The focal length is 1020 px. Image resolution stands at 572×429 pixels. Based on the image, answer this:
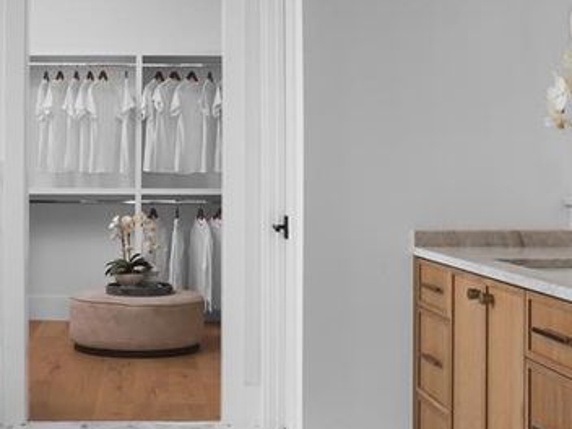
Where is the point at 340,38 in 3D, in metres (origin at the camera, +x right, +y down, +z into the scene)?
(0.17, -0.56, 3.26)

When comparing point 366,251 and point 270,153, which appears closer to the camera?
point 366,251

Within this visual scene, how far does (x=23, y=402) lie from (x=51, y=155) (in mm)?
2680

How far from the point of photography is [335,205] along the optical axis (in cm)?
327

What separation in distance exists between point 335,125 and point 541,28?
0.73 metres

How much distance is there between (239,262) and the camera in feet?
14.0

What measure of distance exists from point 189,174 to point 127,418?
8.81ft

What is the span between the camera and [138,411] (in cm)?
450

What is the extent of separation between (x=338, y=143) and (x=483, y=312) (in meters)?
0.84

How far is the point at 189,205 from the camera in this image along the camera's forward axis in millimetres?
6912

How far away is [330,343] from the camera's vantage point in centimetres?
330

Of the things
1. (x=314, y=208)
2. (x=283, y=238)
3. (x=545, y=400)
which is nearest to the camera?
(x=545, y=400)

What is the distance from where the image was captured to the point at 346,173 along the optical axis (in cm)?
328

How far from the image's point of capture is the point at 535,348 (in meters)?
2.32

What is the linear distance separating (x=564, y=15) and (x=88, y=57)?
3.88m

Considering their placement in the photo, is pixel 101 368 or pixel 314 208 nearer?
pixel 314 208

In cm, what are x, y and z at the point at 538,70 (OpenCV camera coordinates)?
(80, -46, 336)

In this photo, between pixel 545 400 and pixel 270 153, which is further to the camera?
pixel 270 153

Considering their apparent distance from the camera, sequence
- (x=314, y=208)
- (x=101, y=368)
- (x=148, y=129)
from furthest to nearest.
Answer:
(x=148, y=129)
(x=101, y=368)
(x=314, y=208)

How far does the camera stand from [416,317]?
328 cm

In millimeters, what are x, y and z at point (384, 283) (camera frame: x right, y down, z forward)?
(305, 218, 3326)

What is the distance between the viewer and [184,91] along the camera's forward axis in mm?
6680

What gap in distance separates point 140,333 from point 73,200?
1443 millimetres
